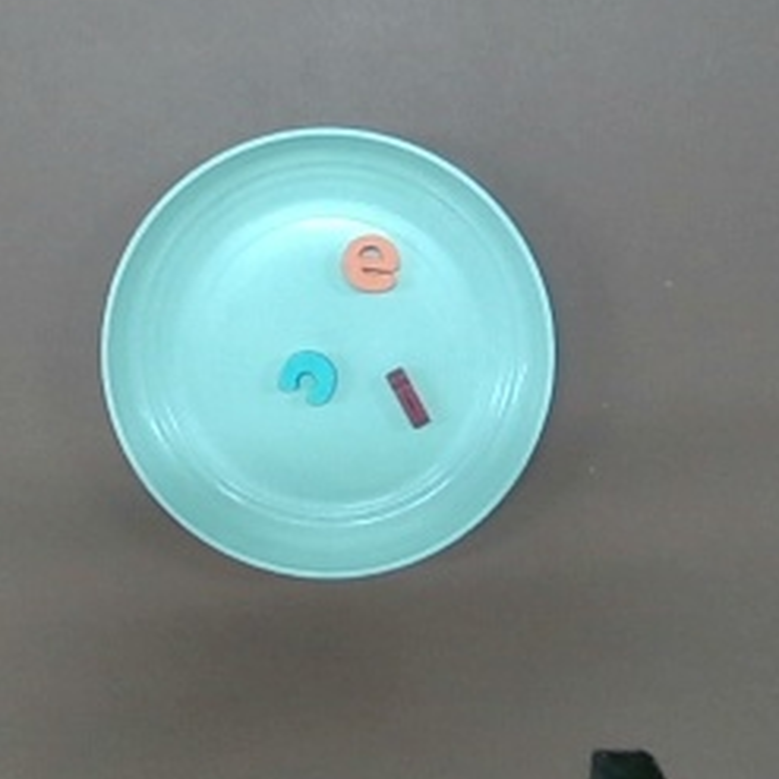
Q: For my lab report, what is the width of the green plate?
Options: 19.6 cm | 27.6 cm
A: 19.6 cm
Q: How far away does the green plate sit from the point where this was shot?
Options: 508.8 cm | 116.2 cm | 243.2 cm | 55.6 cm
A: 55.6 cm
